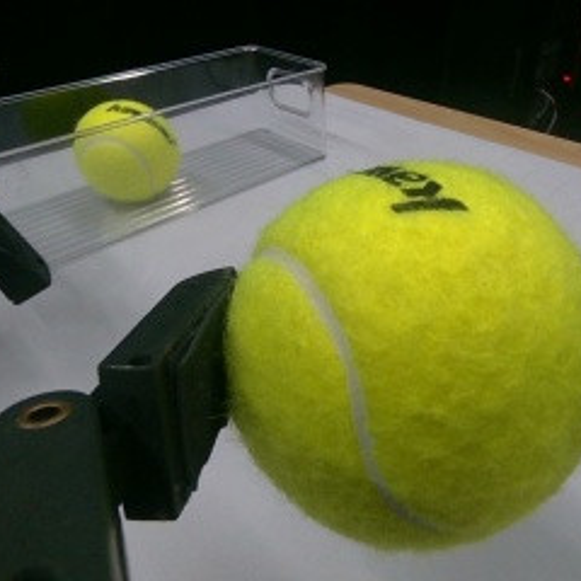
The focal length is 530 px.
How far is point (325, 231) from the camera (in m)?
0.062
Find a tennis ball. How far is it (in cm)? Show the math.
Pixel: (127, 151)
Edge pixels: (104, 104), (151, 197)
Size in pixels = √((151 − 104)² + (197 − 104)²) = 104 px
True size ≈ 6.6 cm
Depth = focal length × true size / size in pixels = 530 × 6.6 / 104 = 33.6 cm
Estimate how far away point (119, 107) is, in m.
0.334
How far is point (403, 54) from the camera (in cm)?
133.2
